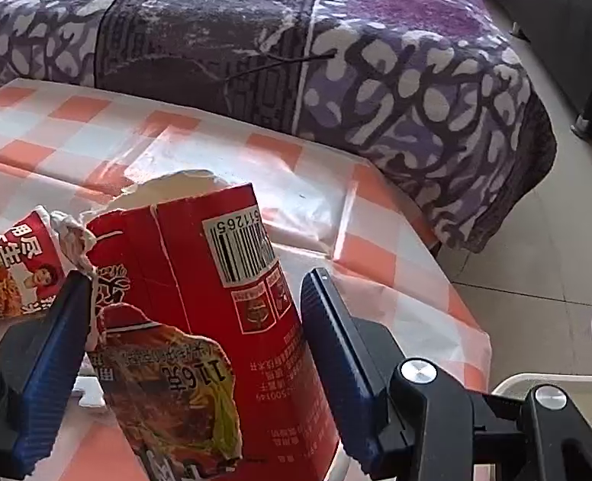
What's the camera depth reading for the spot at (206,382)?
Answer:
approx. 10.1 centimetres
What's the camera depth reading for the bed located at (207,4)?
Answer:
approx. 51.0 centimetres
What's the camera depth reading for the torn red noodle cup located at (207,331)?
Answer:
approx. 10.0 centimetres
What's the camera depth reading for the spot at (268,161)?
Answer:
approx. 45.1 centimetres
What's the camera depth reading for the spot at (435,181)?
Answer:
approx. 51.4 centimetres
